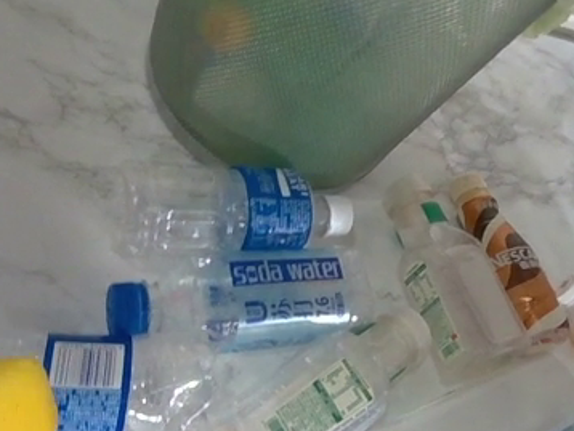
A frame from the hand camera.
**Would moving the gripper leftward in the image take it from the loose bottles located at x=331, y=346 toward the blue-labelled bottle located at x=98, y=386?**
yes

**The arm nudges the blue-labelled bottle located at x=98, y=386 directly toward the loose bottles located at x=331, y=346. In which image direction does the blue-labelled bottle located at x=98, y=386 move, left or right?**
right

